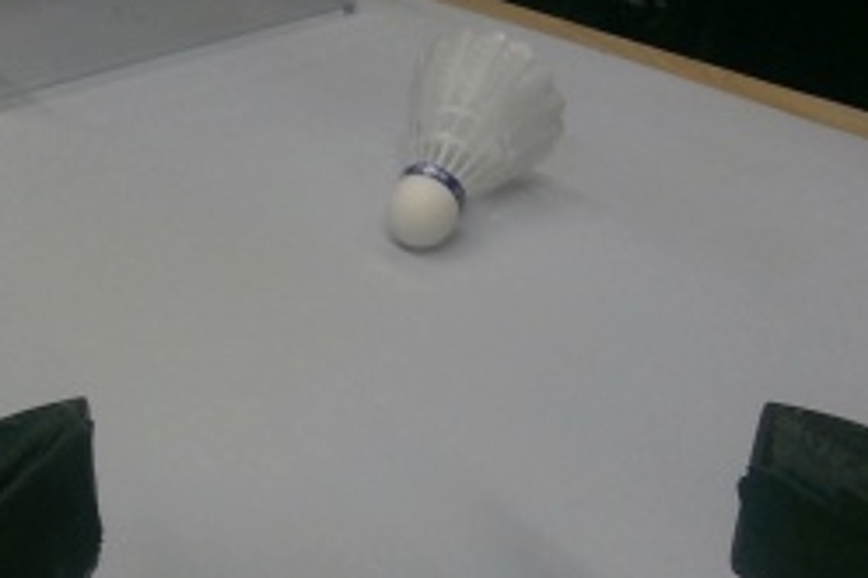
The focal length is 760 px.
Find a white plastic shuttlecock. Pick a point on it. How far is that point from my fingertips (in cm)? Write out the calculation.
Where the fingertips would meet: at (398, 443), depth ~ 11.2 cm
White plastic shuttlecock: at (484, 99), depth ~ 27.3 cm
Forward = object depth - fingertip depth = 27.3 - 11.2 = 16.1 cm
Right of the fingertips ~ 4.4 cm
Down from the fingertips ~ -11.4 cm
Total distance = sqrt(forward**2 + right**2 + down**2) = sqrt(16.1**2 + 4.4**2 + (-11.4)**2) = 20.2 cm
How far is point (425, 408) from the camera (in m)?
0.214
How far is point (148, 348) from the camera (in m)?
0.228
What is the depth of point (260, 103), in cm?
36.3
